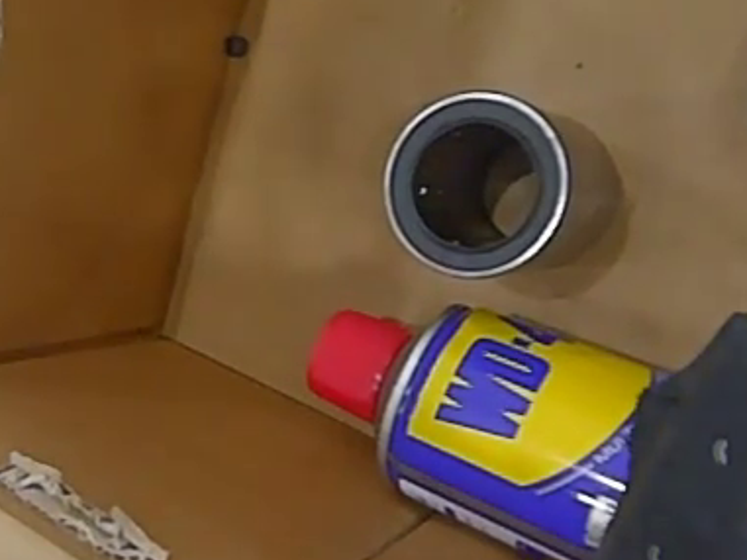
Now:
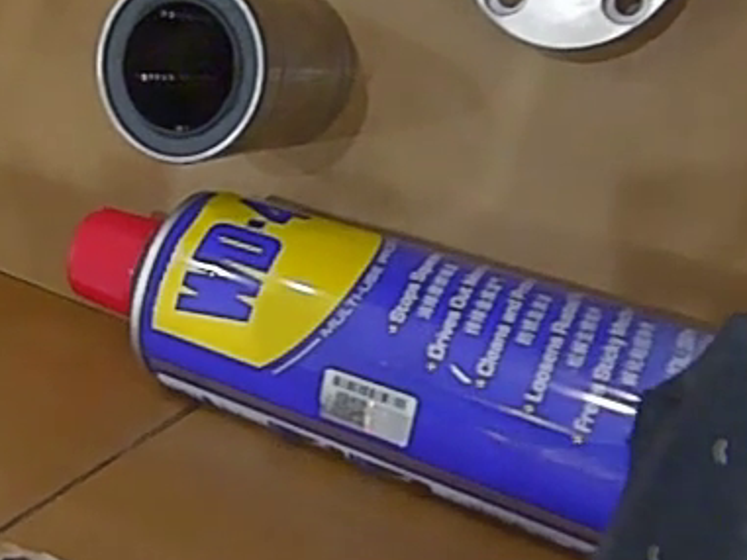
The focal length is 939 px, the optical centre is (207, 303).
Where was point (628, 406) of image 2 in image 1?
out of view
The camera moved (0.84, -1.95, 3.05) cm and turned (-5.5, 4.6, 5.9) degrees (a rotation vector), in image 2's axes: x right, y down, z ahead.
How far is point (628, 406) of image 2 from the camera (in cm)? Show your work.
Match in image 1: out of view, so can't triangulate
Estimated depth ≈ 22.3 cm
